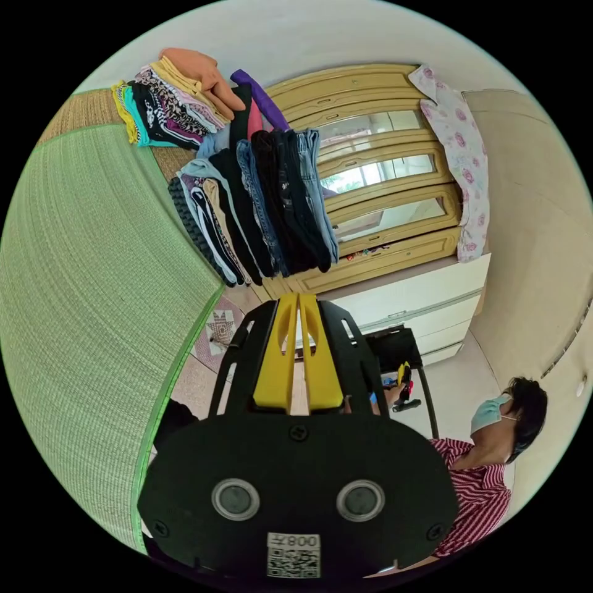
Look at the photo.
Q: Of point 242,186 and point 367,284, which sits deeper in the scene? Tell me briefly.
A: Of point 242,186 and point 367,284, the more distant from the viewpoint is point 367,284.
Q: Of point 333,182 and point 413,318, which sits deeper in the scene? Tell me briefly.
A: Of point 333,182 and point 413,318, the more distant from the viewpoint is point 413,318.
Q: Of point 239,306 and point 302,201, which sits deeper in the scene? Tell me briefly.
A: Of point 239,306 and point 302,201, the more distant from the viewpoint is point 239,306.
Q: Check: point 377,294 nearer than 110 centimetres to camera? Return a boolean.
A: false
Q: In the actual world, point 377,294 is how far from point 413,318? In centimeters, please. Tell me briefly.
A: Going straight from point 377,294 to point 413,318 covers 64 centimetres.
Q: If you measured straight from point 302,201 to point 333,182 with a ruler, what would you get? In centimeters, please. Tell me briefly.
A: The vector from point 302,201 to point 333,182 has a length of 92 centimetres.
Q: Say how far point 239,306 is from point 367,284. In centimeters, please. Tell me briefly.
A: The vector from point 239,306 to point 367,284 has a length of 112 centimetres.
